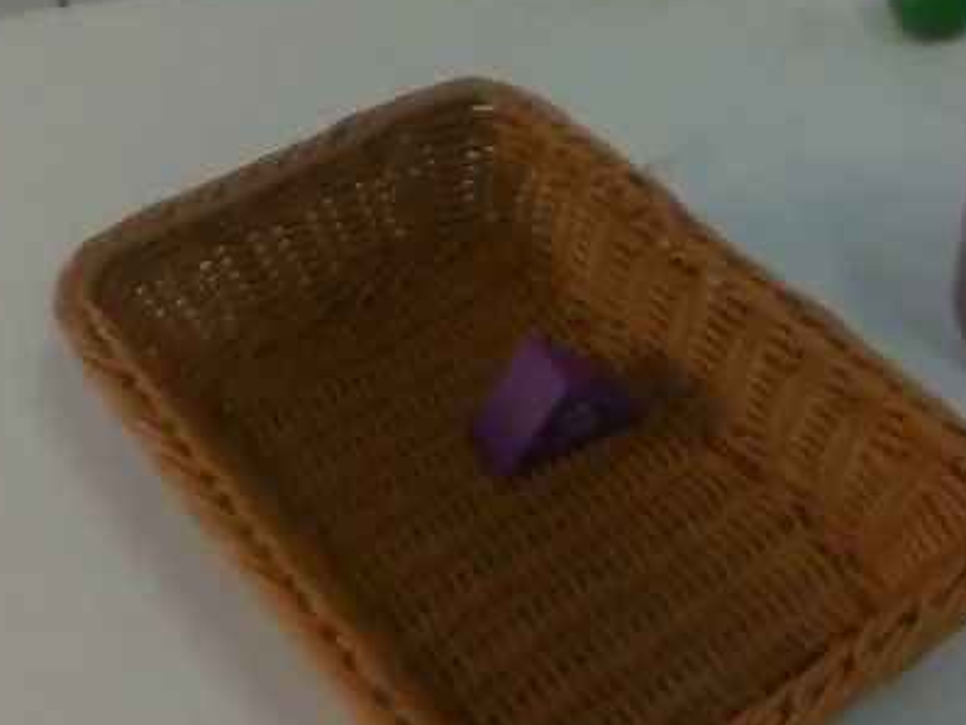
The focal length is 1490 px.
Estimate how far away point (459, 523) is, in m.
0.516
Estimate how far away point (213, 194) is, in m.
0.554
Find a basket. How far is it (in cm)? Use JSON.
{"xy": [674, 599], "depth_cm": 49.2}
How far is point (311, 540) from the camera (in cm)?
51.3
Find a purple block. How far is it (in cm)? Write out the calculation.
Position in the image: (554, 399)
Edges: (469, 431), (609, 369)
Apparent size = sqrt((609 - 469)**2 + (431 - 369)**2) = 153 px
Physical size ~ 5.5 cm
Depth = focal length * physical size / apparent size = 1490 * 5.5 / 153 = 53.6 cm
